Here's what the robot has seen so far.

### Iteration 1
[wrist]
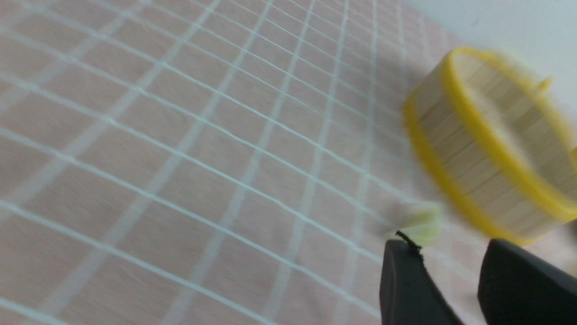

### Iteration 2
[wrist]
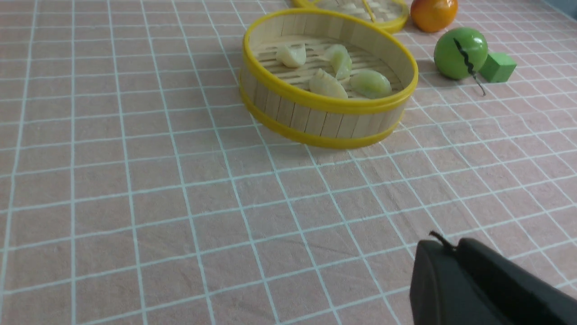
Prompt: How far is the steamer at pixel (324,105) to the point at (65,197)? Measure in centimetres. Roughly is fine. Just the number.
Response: 27

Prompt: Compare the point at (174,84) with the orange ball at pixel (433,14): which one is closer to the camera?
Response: point at (174,84)

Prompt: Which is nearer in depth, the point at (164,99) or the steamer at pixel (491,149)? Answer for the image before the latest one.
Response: point at (164,99)

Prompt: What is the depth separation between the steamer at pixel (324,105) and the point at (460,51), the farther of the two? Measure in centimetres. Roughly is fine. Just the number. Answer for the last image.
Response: 16

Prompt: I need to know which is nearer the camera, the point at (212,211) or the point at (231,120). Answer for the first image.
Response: point at (212,211)

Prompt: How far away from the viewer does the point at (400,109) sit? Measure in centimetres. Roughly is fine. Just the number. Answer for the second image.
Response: 50

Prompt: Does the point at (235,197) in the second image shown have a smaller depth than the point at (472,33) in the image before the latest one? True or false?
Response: True.

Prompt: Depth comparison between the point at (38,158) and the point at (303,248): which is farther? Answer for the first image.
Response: point at (303,248)

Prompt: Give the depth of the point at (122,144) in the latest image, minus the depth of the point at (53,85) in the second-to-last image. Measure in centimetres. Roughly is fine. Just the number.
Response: 20

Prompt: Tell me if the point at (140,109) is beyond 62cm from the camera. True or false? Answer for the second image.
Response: False.

